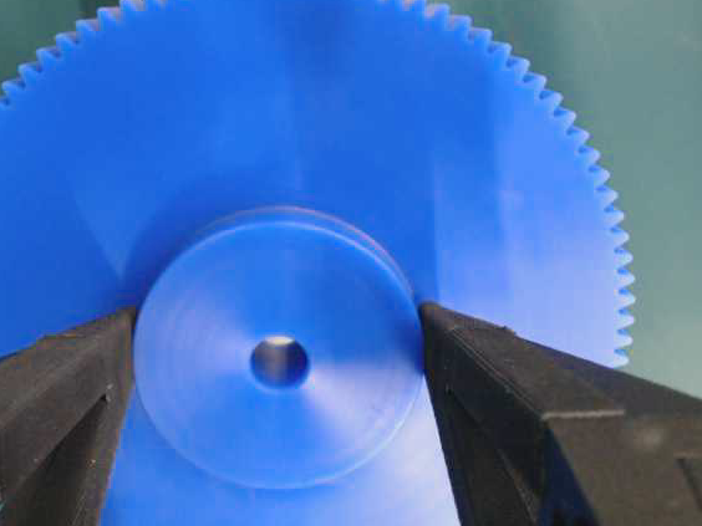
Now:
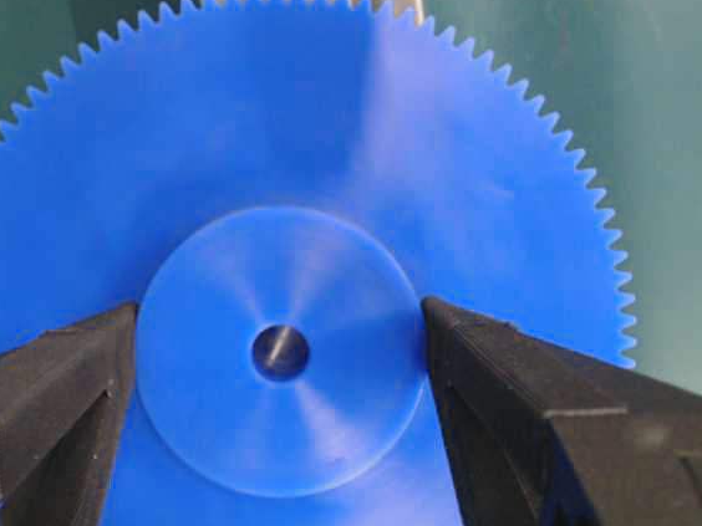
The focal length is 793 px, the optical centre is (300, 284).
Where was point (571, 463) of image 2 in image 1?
on the gripper
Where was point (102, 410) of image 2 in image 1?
on the gripper
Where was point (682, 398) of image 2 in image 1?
on the gripper
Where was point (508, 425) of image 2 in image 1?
on the gripper
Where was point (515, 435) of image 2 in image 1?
on the gripper
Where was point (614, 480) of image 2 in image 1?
on the gripper
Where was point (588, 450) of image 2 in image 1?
on the gripper
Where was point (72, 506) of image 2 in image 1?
on the gripper
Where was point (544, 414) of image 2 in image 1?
on the gripper
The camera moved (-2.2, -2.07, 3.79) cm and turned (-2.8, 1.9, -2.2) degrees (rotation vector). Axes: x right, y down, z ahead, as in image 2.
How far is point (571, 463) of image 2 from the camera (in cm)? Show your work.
Match in image 1: it moves with the camera, so can't triangulate
Estimated depth ≈ 8.9 cm
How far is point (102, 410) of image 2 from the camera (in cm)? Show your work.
Match in image 1: it moves with the camera, so can't triangulate
Estimated depth ≈ 14.4 cm
